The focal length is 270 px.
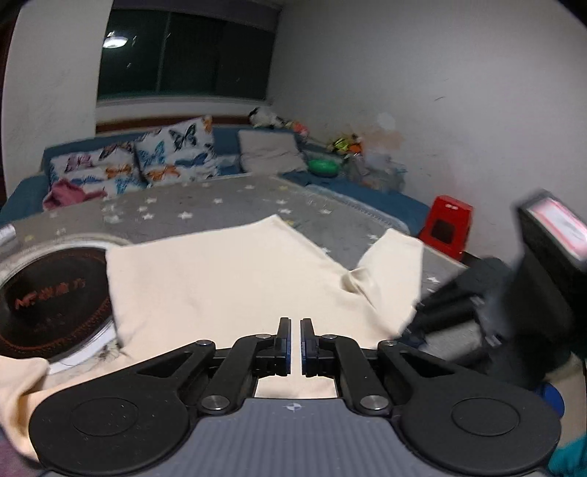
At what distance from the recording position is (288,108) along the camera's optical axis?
2.743m

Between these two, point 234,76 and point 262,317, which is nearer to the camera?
point 262,317

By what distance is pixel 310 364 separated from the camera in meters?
0.103

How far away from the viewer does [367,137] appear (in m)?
2.212

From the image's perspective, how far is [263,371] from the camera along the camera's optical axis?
0.100 m

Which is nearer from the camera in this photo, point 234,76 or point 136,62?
point 136,62

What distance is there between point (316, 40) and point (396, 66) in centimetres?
100.5

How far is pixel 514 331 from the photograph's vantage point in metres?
0.130

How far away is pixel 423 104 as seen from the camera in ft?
5.756

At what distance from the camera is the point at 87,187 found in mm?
1201

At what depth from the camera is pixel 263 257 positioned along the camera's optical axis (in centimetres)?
35.7

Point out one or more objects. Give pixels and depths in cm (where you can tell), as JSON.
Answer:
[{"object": "cream sweatshirt", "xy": [228, 279], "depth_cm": 30.4}, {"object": "grey star-patterned table", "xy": [220, 206], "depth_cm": 52.2}, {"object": "round dark hotplate", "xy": [48, 305]}, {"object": "red stool", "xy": [445, 228], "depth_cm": 164.7}]

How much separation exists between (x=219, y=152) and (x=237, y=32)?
169.3 cm

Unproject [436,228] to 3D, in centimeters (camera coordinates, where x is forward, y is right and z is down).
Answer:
(168.7, 96.4, -20.8)

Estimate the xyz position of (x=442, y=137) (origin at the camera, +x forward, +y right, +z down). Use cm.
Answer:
(174.0, 114.3, -94.1)

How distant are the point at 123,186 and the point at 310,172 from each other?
4.902 ft

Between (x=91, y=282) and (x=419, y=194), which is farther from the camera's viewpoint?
(x=419, y=194)

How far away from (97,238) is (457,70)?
237.9 centimetres
